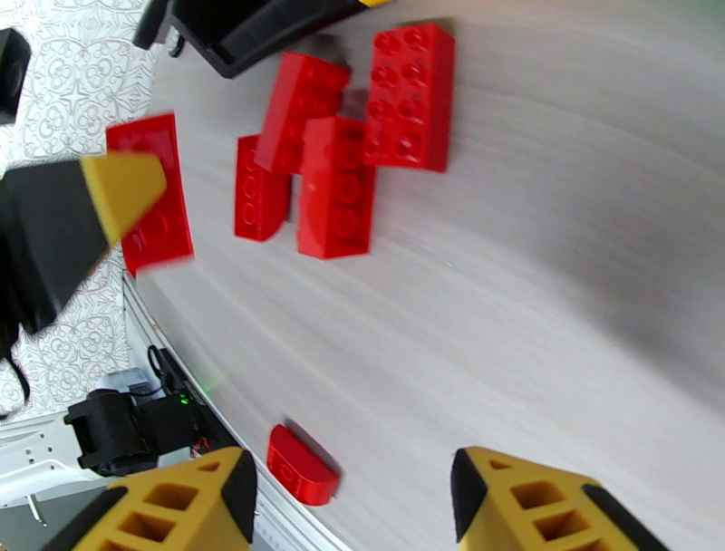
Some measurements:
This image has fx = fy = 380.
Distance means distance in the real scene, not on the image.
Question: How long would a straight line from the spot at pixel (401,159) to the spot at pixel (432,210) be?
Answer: 0.028 m

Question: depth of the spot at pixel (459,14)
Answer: 0.135 m

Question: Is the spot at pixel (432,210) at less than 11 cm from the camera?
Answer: no

